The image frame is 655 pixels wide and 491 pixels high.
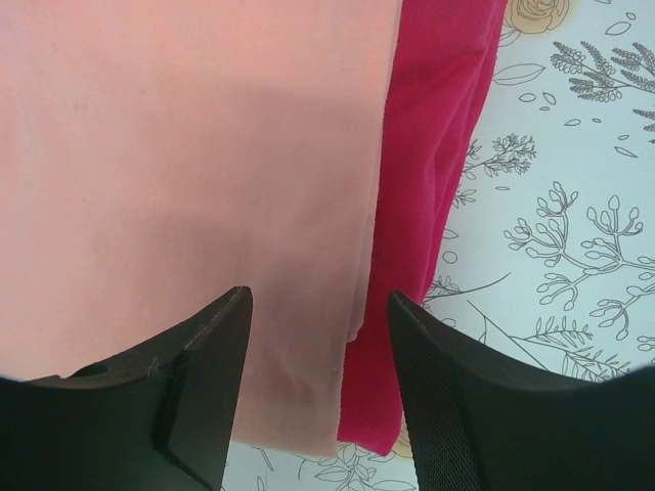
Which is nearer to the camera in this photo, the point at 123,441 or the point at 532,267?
the point at 123,441

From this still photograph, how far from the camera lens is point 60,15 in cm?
16.6

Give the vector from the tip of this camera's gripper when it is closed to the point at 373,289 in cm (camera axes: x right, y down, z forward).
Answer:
(2.2, -0.2, 0.8)

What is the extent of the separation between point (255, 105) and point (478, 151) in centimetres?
10.0

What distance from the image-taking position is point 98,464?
5.6 centimetres

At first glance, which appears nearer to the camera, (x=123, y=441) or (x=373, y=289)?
(x=123, y=441)

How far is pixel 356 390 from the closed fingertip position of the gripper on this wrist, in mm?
43

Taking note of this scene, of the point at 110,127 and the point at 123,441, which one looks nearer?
the point at 123,441

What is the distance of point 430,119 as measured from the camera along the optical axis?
0.489 feet

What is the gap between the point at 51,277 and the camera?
0.169 metres

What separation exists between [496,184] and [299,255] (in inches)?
3.78

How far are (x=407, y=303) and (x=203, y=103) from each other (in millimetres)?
107

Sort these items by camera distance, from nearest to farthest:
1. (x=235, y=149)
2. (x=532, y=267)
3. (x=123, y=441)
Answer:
1. (x=123, y=441)
2. (x=235, y=149)
3. (x=532, y=267)

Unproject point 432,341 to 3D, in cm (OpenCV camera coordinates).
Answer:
(2.6, 2.1, 9.3)

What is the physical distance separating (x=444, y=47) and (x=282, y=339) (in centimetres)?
12.6

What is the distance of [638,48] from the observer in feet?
0.530

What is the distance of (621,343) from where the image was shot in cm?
16.9

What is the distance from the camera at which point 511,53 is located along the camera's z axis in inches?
6.81

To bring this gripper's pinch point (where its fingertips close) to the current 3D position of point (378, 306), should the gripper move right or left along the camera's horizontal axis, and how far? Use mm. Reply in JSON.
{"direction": "right", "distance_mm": 24}

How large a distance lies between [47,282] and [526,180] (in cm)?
21.2

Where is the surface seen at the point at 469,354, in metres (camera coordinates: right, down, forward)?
(0.032, 0.023, 0.086)

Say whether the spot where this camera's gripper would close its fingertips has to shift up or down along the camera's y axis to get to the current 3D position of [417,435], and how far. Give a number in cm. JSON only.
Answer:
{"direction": "down", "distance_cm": 3.0}

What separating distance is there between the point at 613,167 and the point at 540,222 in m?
0.036

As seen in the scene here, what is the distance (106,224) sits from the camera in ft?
0.538

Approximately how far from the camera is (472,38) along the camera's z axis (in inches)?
5.84

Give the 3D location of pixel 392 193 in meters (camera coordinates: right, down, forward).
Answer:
(0.028, -0.021, 0.153)

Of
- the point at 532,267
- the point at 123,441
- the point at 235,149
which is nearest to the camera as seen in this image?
the point at 123,441
